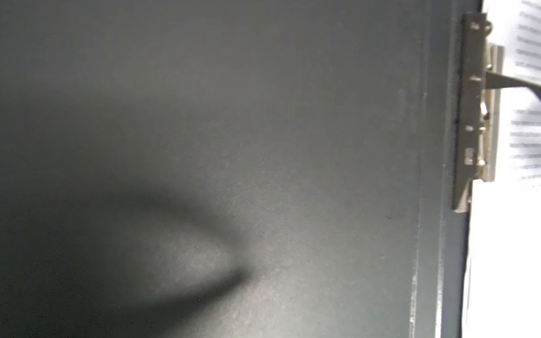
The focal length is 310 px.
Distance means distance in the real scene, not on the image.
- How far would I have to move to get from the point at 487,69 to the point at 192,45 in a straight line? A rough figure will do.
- Estimated: 0.17 m.
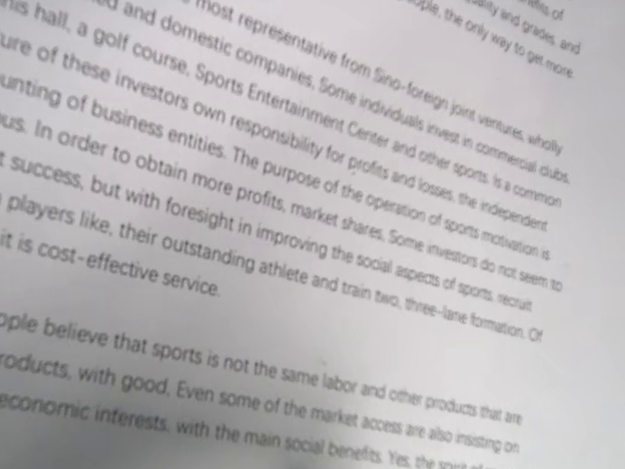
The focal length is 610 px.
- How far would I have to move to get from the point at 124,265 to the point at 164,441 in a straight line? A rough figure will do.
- Estimated: 0.03 m.
